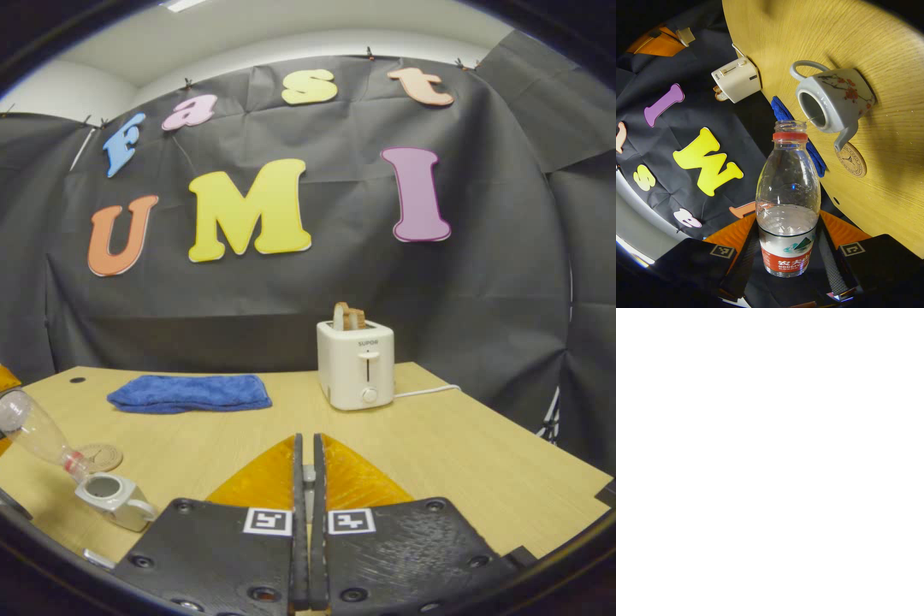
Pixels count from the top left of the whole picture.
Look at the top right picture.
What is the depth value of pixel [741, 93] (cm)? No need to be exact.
48 centimetres

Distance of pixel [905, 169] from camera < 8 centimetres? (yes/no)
no

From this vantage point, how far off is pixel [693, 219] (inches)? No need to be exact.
31 inches

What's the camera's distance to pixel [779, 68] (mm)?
284 millimetres

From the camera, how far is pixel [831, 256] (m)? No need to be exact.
0.06 metres

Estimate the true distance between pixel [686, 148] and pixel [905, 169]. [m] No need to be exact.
0.82 metres

